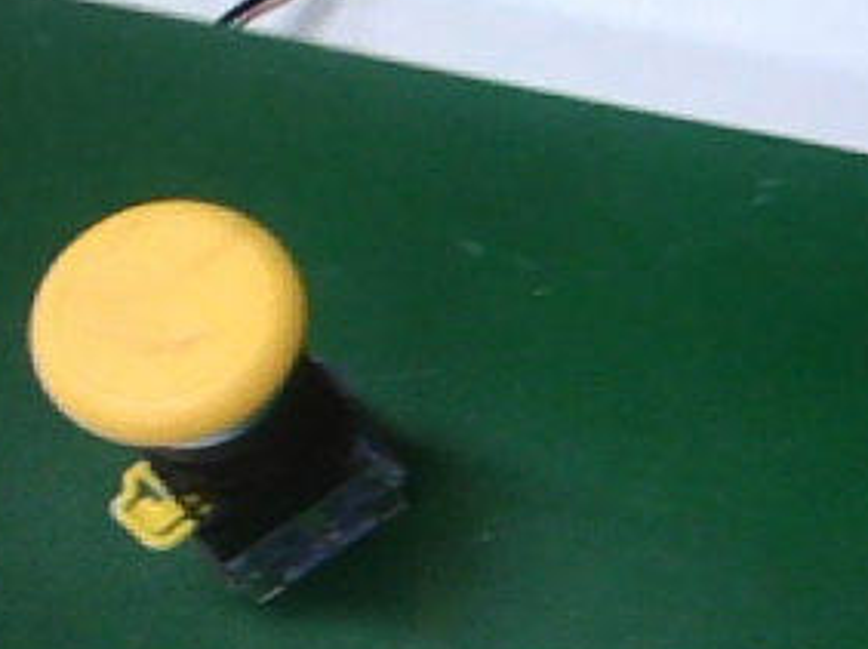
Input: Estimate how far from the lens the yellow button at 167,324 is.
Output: 20.8 cm
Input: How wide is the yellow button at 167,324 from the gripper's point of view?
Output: 3.7 cm
